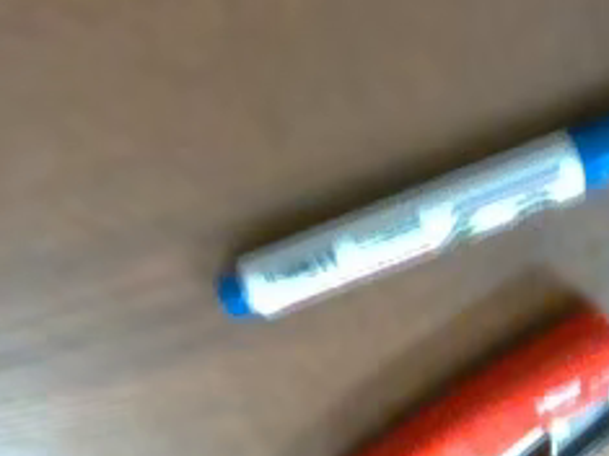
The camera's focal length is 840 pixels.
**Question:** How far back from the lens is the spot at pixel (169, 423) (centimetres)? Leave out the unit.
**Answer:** 26.4

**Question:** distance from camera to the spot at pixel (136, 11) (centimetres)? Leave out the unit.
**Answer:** 22.4

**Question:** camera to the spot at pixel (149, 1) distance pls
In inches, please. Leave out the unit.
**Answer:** 8.8

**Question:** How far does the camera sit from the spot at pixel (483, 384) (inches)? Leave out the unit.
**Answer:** 9.9

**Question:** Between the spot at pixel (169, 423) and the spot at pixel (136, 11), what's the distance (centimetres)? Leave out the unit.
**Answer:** 12.6

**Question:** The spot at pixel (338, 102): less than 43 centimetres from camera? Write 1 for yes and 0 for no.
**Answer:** 1

